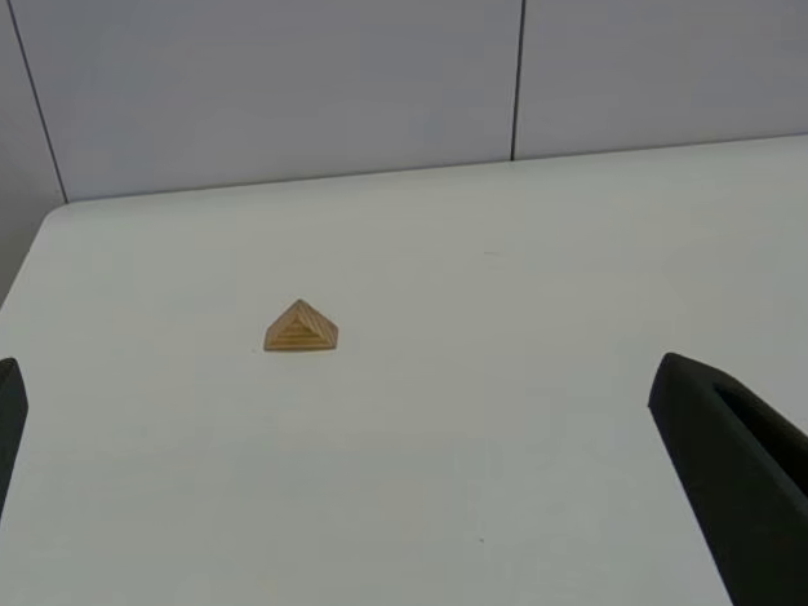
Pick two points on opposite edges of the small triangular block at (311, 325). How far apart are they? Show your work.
Real size ≈ 4.1 cm
Opposite edges: (271, 325), (334, 325)
Size in pixels = 334 − 271 = 63 px
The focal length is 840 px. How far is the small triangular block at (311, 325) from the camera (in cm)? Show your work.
Distance = focal length × real size / size in pixels = 840 × 4.1 / 63 = 54.7 cm
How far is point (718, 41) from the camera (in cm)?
66.0
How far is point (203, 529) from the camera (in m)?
0.432
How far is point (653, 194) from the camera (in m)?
0.657
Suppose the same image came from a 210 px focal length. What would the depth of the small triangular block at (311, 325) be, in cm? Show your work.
Distance = focal length × real size / size in pixels = 210 × 4.1 / 63 = 13.7 cm
